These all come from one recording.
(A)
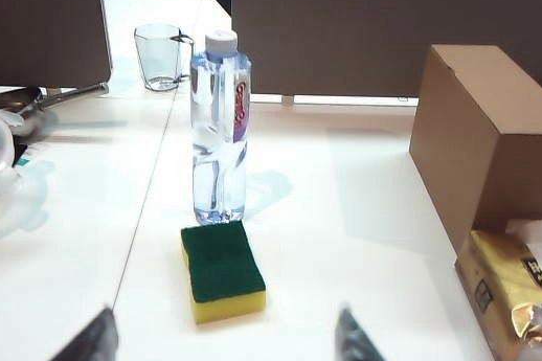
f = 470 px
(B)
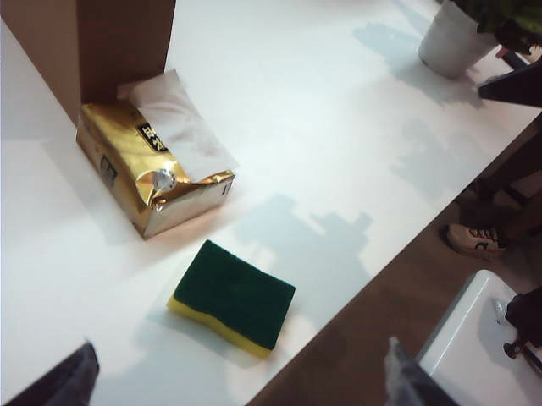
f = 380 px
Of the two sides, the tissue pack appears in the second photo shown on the left.
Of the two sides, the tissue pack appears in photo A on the right.
